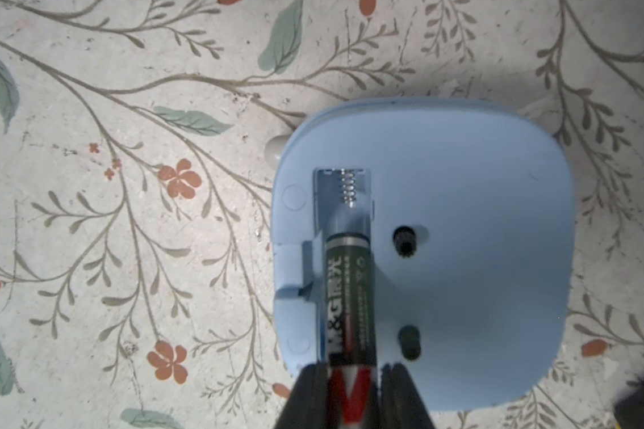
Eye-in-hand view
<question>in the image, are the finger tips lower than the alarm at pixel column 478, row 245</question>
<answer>Yep</answer>
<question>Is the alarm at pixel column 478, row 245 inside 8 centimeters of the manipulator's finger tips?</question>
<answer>Yep</answer>
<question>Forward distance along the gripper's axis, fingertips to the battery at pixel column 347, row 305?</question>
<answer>About 0.5 inches</answer>
